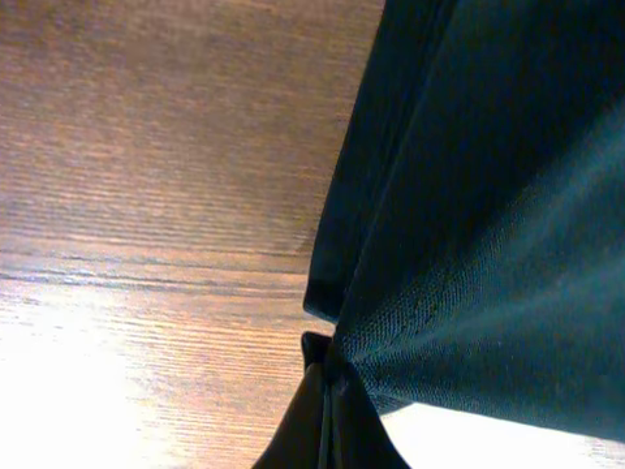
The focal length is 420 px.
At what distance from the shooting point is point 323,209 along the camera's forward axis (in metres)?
0.178

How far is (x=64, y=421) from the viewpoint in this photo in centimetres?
20.1

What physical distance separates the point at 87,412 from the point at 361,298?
0.138 meters

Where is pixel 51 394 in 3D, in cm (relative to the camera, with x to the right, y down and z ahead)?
(-11.8, 7.3, 19.8)

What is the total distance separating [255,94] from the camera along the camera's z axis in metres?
0.167

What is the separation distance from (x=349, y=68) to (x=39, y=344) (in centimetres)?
17.8

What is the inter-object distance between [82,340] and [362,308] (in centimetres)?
12.4

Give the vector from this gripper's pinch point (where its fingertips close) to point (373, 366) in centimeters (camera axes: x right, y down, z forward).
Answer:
(2.2, 2.3, 8.6)

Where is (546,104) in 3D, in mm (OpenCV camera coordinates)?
(96, -53, 167)

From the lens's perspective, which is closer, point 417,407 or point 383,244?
point 383,244

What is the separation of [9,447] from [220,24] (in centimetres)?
21.3

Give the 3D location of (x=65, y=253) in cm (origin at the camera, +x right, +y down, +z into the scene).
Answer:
(-10.3, 0.8, 18.2)

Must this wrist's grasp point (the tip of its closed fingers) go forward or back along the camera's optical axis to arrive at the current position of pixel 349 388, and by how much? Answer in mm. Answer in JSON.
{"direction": "back", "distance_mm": 18}

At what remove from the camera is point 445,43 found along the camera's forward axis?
0.536 feet

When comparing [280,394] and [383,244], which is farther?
[280,394]

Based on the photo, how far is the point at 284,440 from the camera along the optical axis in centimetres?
6.2

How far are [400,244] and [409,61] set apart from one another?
2.89 inches

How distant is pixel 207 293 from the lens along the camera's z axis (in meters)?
0.187

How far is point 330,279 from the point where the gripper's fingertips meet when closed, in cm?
9.1

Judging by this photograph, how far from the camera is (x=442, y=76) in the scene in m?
0.166

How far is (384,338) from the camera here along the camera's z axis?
0.179 metres

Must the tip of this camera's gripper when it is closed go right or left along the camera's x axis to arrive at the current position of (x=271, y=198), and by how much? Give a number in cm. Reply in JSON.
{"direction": "left", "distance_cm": 2.1}

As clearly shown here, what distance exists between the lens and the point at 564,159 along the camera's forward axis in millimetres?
171

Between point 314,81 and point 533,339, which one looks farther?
point 533,339

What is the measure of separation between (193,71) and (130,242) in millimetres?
75
